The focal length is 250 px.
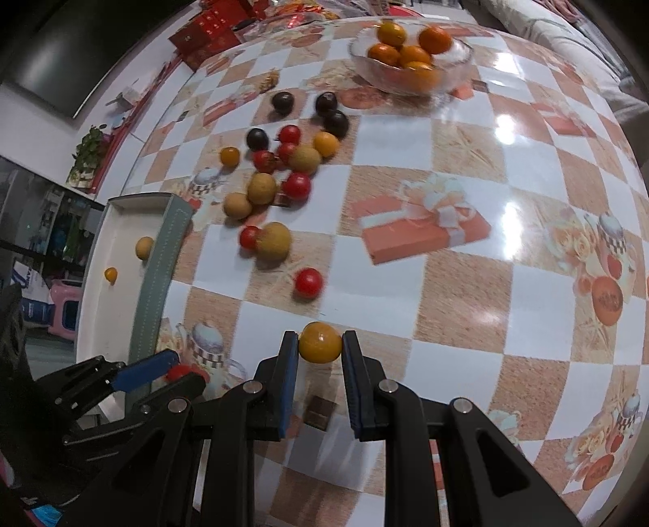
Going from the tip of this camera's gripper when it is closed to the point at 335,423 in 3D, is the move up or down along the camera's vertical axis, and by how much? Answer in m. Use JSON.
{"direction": "down", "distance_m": 0.065}

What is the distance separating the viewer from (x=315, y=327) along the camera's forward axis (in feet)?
0.39

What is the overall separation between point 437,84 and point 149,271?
0.31 m

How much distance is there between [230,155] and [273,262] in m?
0.13

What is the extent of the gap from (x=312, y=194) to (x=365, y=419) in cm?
17.3

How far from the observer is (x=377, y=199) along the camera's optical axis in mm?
178

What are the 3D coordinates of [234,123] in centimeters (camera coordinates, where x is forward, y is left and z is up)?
(25.7, 10.5, 19.2)

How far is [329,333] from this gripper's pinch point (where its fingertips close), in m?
0.02

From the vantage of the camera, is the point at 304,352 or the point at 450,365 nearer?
the point at 304,352

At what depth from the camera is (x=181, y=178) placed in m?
0.27

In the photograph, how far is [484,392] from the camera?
0.12 meters

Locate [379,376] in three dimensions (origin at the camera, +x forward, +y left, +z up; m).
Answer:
(0.084, -0.022, -0.036)

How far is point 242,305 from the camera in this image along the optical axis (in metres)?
0.20

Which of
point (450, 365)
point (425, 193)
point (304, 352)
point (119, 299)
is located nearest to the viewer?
point (304, 352)

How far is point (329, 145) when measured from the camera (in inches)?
7.33

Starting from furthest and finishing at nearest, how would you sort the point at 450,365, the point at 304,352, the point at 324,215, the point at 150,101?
the point at 150,101 > the point at 324,215 > the point at 450,365 > the point at 304,352

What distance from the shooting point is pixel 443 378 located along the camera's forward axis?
0.452 ft

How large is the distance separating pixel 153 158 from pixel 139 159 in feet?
0.23

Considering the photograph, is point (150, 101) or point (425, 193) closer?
point (425, 193)

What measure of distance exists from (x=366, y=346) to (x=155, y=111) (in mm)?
2189

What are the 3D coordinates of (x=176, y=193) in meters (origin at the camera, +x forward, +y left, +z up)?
(0.263, 0.178, 0.105)

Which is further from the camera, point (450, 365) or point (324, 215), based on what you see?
point (324, 215)

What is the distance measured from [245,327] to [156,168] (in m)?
0.30

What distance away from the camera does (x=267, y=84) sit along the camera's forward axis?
9.68 inches

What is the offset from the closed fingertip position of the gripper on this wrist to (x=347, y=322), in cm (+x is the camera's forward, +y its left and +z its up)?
(3.7, -1.8, 0.6)

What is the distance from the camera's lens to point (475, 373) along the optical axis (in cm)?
13.1

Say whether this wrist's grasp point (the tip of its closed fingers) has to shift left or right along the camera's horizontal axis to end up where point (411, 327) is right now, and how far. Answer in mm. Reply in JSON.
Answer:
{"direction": "right", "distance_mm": 59}
